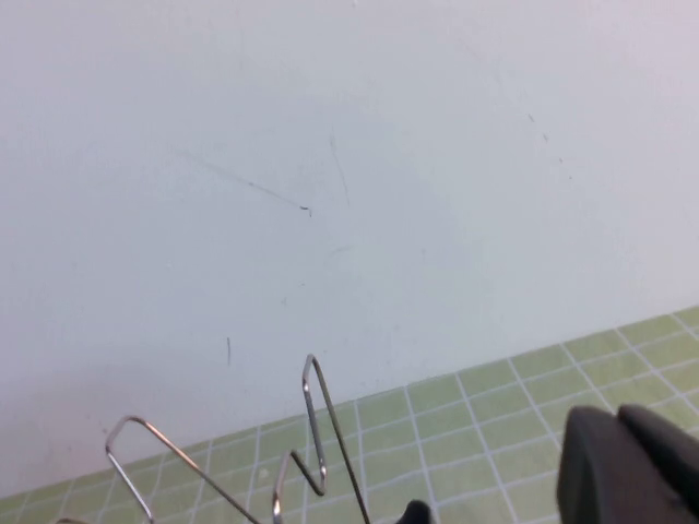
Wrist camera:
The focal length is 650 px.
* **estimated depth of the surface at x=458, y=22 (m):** 0.498
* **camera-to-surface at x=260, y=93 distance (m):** 0.531
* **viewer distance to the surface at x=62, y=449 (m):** 0.681
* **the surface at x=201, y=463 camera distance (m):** 0.636
